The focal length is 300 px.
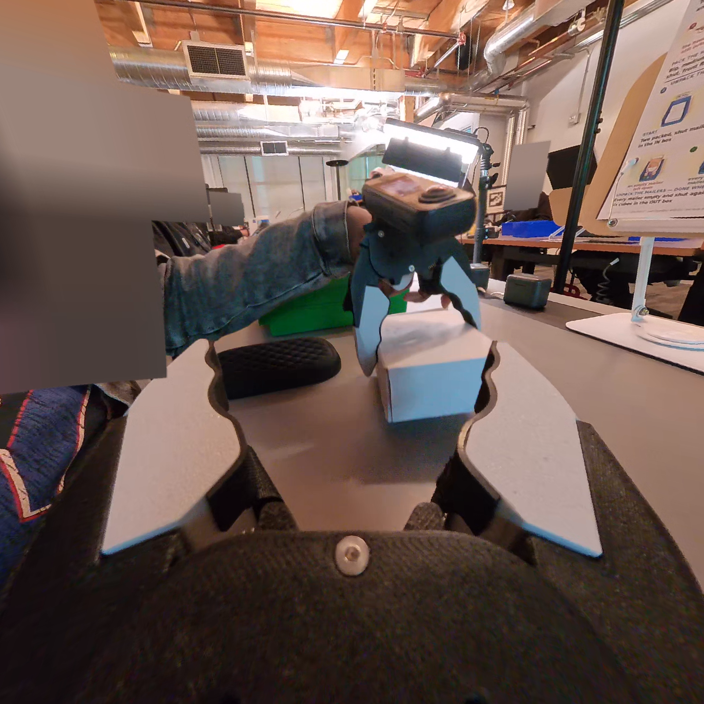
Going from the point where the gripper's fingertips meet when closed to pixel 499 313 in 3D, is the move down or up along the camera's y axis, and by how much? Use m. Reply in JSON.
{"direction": "up", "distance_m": 0.068}

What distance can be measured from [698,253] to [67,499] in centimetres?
197.1

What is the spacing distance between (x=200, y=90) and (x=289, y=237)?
4966 mm

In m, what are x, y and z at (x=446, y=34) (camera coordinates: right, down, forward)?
(1.107, -3.734, 3.475)

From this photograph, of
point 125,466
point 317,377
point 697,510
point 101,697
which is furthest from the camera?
point 317,377

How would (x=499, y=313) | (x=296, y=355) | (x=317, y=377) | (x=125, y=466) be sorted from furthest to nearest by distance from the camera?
1. (x=499, y=313)
2. (x=296, y=355)
3. (x=317, y=377)
4. (x=125, y=466)

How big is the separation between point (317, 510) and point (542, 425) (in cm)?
17.5

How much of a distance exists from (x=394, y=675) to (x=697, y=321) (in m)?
2.332

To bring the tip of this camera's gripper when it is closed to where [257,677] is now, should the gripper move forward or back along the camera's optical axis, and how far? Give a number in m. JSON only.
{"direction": "back", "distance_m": 0.107}

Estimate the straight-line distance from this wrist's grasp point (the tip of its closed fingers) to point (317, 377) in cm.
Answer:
23.5

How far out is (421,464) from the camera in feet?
0.795

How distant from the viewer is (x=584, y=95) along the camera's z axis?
4094mm

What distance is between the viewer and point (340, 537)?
0.052m

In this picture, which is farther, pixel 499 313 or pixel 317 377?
pixel 499 313

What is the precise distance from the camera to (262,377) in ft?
1.160

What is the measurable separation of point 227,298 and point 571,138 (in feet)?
19.706

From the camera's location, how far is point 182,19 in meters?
3.605

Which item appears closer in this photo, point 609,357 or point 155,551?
point 155,551

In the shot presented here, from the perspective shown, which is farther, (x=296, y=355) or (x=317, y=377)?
(x=296, y=355)

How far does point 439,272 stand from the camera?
28.8 cm

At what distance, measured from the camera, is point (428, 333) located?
0.995 ft

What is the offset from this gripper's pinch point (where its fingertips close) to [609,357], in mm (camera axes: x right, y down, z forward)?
(344, 16, 249)

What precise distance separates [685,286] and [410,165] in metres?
4.215

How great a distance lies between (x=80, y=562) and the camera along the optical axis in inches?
2.04

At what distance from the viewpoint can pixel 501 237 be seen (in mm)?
2334

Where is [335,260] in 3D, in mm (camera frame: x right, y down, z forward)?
(-18, -103, 334)

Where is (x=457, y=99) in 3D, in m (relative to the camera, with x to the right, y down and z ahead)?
(1.578, -3.798, 4.437)
